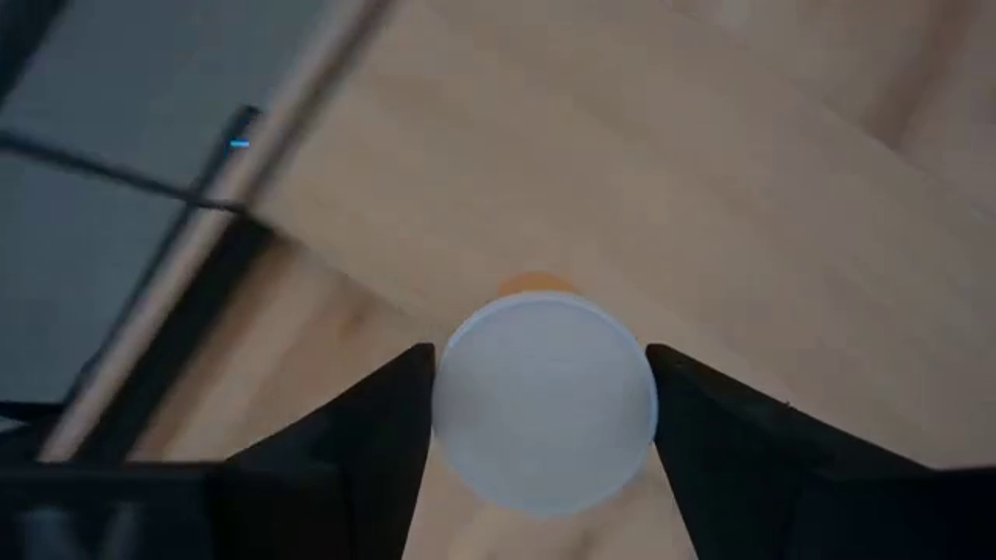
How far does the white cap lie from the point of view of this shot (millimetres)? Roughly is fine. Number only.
94
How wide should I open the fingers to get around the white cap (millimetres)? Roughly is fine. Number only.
42
